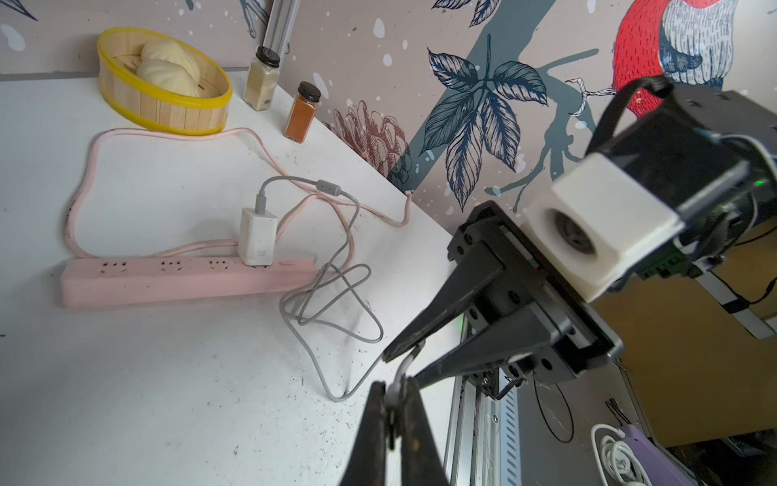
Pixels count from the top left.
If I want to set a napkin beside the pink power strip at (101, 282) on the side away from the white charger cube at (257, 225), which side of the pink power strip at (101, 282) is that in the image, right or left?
Left
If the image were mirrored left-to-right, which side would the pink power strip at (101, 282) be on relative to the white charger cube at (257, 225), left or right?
Right
